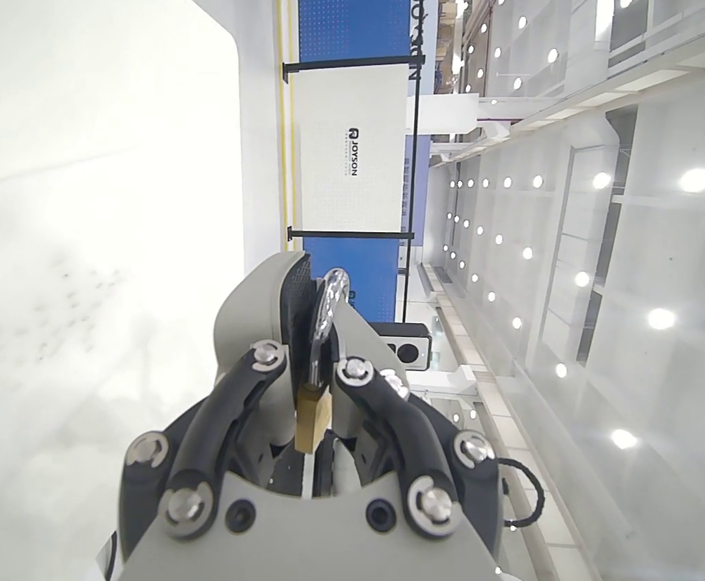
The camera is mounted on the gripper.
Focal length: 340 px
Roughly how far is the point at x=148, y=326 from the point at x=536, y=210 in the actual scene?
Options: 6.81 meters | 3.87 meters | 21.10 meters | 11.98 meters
11.98 meters
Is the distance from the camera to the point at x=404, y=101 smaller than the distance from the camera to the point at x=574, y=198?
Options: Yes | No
Yes
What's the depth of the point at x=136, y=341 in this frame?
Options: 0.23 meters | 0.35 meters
0.35 meters
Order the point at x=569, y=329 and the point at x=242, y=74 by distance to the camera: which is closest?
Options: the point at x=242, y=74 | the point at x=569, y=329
the point at x=242, y=74
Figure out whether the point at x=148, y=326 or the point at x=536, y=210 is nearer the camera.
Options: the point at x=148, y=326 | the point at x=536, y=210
the point at x=148, y=326
